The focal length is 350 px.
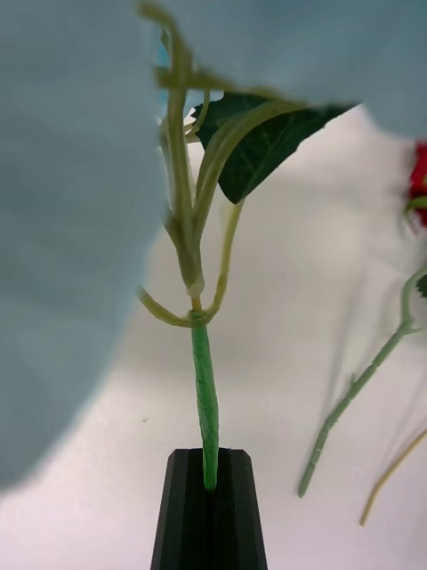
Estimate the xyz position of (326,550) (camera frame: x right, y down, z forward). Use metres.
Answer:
(0.102, 0.235, 0.305)

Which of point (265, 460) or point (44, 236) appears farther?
point (265, 460)

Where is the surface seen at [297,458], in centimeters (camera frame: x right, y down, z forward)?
(6.9, 13.9, 27.9)

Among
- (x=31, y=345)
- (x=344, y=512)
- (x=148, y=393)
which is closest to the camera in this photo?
(x=31, y=345)

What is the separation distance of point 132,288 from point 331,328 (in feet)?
0.48

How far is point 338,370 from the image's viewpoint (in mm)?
265

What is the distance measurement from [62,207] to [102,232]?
0.090 feet

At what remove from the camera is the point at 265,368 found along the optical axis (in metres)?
0.26

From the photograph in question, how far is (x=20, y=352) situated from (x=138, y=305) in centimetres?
7.5

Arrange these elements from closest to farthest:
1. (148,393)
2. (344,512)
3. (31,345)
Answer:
(31,345) → (148,393) → (344,512)

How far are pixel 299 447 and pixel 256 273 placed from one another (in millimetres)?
147

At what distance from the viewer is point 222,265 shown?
23.6 cm

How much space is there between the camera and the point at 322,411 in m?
0.27

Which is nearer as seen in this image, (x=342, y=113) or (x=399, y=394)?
(x=342, y=113)

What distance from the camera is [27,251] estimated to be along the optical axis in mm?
215

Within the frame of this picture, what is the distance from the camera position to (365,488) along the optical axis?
0.29m

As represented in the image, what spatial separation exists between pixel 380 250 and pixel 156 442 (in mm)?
215

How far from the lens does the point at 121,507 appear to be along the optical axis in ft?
0.88

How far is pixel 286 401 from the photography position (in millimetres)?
265

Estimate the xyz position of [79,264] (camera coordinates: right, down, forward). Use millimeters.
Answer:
(-85, -13, 224)

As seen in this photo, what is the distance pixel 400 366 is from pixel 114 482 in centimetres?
23.8

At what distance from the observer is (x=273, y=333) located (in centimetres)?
25.2
